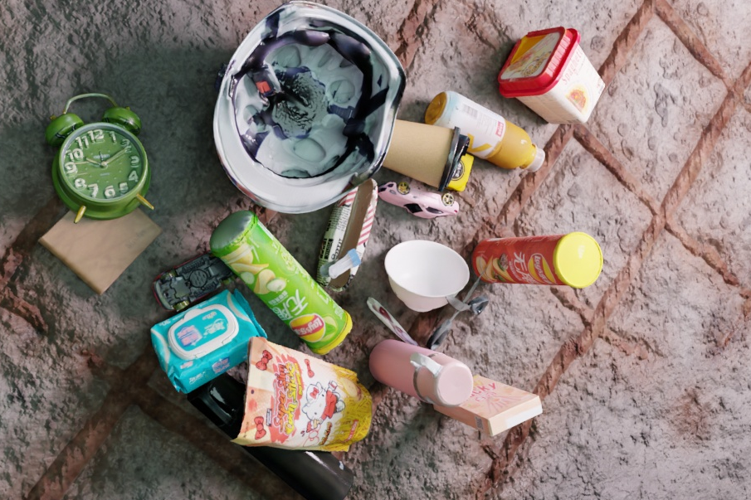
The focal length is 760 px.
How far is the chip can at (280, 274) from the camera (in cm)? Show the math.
Edge pixels: (221, 221), (342, 342)
Physical size across the view ≈ 21.9 cm
Size in pixels = √((342 − 221)² + (342 − 221)²) = 171 px
Distance = focal length × physical size ÷ size in pixels = 760 × 21.9 ÷ 171 = 97.3 cm
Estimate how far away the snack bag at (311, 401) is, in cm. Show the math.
Edge pixels: (244, 396), (371, 396)
Physical size across the view ≈ 16.1 cm
Size in pixels = 371 − 244 = 127 px
Distance = focal length × physical size ÷ size in pixels = 760 × 16.1 ÷ 127 = 96.3 cm
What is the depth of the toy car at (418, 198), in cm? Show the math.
Edge pixels: (377, 190), (459, 210)
Physical size across the view ≈ 12.0 cm
Size in pixels = √((459 − 377)² + (210 − 190)²) = 84 px
Distance = focal length × physical size ÷ size in pixels = 760 × 12.0 ÷ 84 = 108.6 cm
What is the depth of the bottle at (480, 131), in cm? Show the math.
Edge pixels: (429, 103), (541, 165)
Physical size across the view ≈ 18.9 cm
Size in pixels = √((541 − 429)² + (165 − 103)²) = 128 px
Distance = focal length × physical size ÷ size in pixels = 760 × 18.9 ÷ 128 = 112.2 cm
